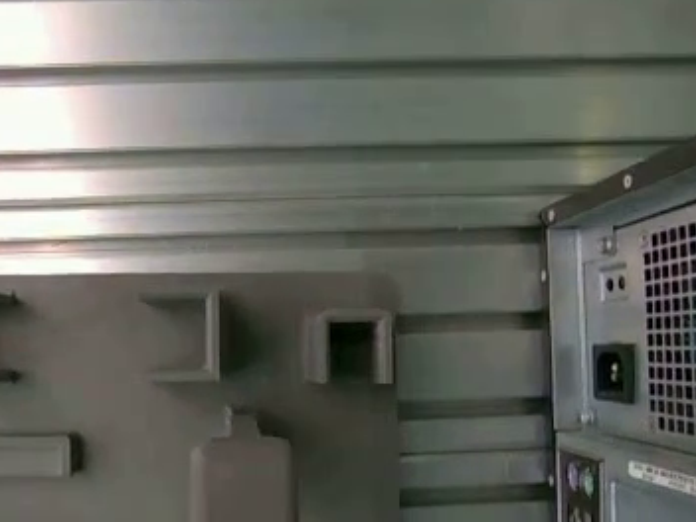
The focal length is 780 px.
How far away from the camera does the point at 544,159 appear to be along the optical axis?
38.1 cm

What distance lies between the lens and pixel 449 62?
0.38 m

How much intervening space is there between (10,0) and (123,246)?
12.5 centimetres

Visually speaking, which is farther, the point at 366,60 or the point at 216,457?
the point at 366,60

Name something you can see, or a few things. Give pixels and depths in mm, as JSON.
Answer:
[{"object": "gray fixture plate", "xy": [78, 382], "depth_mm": 334}]

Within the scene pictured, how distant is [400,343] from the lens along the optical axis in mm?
361

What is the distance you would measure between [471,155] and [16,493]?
0.844 ft

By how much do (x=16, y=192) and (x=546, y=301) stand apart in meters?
0.25

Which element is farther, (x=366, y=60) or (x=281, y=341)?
(x=366, y=60)

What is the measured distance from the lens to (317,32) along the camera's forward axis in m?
0.37

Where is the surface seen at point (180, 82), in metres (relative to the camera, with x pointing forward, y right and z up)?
(0.363, -0.077, 0.082)

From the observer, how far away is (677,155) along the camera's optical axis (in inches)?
10.26

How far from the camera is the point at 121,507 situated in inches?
12.98

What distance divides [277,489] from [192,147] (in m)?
0.20

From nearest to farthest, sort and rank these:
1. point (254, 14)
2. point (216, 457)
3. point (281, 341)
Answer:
point (216, 457)
point (281, 341)
point (254, 14)

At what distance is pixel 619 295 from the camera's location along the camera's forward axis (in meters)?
0.33

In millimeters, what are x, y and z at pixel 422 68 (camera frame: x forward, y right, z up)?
(378, 34, 89)

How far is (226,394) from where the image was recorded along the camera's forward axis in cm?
34.2
